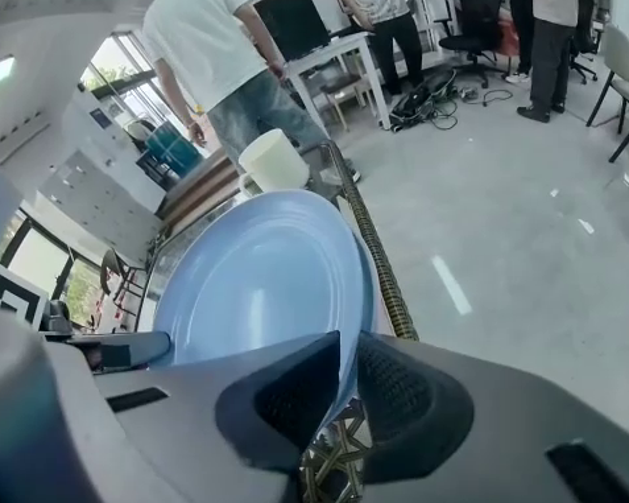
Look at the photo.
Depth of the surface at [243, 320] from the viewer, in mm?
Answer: About 168 mm
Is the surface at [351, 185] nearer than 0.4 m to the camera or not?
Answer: Yep
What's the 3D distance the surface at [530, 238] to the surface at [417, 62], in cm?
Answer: About 176.9 cm
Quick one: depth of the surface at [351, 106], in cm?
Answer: About 184.3 cm
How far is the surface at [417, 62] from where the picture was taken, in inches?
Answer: About 46.7 in
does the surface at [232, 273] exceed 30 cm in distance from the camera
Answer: Nope
